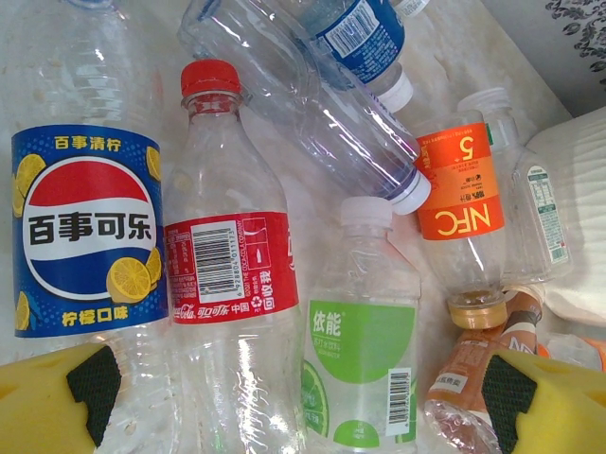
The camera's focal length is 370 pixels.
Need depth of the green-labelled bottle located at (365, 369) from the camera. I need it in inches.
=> around 7.7 inches
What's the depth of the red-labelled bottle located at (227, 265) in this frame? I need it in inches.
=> around 6.3 inches
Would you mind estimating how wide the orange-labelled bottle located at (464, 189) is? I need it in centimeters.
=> around 5.6 centimeters
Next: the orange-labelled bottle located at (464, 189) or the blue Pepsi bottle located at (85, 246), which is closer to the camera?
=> the blue Pepsi bottle
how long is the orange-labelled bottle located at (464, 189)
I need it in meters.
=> around 0.156 meters
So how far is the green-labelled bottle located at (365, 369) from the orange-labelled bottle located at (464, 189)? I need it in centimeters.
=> around 14.1 centimeters
